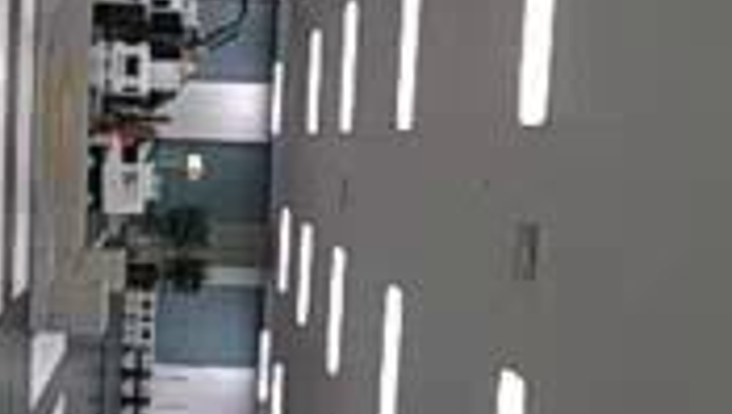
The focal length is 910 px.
<question>Farther one, the spot at (524, 77) or the spot at (148, 307)?</question>
<answer>Farther: the spot at (148, 307)</answer>
<question>Which of the spot at (64, 98) and the spot at (2, 89) is at the front, depth-wise?</question>
<answer>The spot at (2, 89) is closest.</answer>
<question>distance camera the spot at (646, 340)</question>
<answer>It's roughly 10.9 feet from the lens.</answer>
